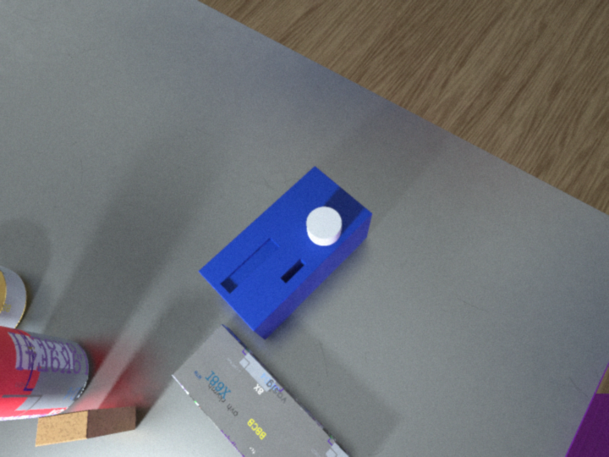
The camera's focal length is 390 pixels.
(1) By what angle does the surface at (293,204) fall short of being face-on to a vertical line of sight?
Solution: 0°
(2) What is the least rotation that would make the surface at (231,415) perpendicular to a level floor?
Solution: 90°
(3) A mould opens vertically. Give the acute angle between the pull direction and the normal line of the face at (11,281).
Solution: 90°
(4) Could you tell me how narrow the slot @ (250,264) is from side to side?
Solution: 1.2 cm
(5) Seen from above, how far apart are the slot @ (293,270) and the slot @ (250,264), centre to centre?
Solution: 3.6 cm
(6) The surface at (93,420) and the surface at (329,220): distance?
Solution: 22.8 cm
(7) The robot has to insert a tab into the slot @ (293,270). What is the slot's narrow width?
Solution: 0.7 cm
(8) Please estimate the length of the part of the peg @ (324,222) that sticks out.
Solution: 1.5 cm
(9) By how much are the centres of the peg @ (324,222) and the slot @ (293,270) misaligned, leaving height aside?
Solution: 4.4 cm
